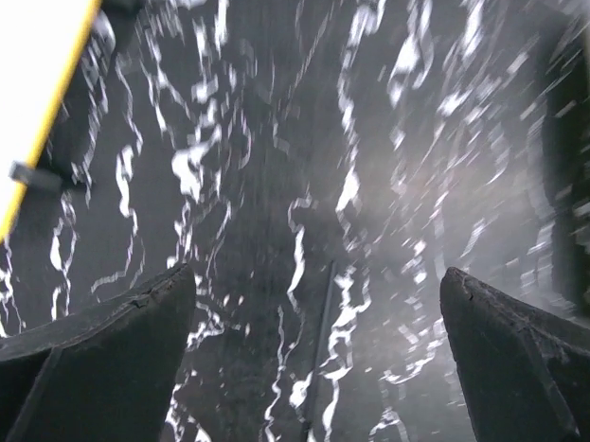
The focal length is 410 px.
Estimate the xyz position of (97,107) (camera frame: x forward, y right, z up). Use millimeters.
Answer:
(339, -158, 91)

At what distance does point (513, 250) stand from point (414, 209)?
0.262 feet

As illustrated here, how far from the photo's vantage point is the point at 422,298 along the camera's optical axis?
0.304 m

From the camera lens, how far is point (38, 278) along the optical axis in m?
0.351

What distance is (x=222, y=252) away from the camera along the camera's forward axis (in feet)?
1.066

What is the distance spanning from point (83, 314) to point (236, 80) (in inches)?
10.06

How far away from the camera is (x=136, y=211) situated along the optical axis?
0.336m

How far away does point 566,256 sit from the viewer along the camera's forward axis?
288 millimetres

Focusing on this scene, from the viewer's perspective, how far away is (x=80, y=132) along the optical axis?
0.342 m

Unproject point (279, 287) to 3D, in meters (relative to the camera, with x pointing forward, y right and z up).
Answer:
(0.319, -0.011, -0.052)

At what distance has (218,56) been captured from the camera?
32.3 cm

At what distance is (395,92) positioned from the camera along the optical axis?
304 mm

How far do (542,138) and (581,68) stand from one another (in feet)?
0.191

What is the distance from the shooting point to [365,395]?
12.25 inches

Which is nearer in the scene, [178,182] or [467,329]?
[467,329]

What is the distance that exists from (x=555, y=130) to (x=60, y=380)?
33.0 centimetres

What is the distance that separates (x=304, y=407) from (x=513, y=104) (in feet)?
0.919

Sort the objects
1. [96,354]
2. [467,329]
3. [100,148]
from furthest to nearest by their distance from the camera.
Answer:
[100,148], [467,329], [96,354]

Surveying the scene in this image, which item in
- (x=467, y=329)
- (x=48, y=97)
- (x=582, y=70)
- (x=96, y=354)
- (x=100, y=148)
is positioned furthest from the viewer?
(x=100, y=148)

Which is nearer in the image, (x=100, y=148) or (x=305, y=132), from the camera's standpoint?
(x=305, y=132)

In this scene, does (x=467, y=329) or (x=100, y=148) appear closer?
(x=467, y=329)

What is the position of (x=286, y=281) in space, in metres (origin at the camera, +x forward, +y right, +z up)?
(0.318, -0.006, -0.047)

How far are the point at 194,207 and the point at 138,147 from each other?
0.067m
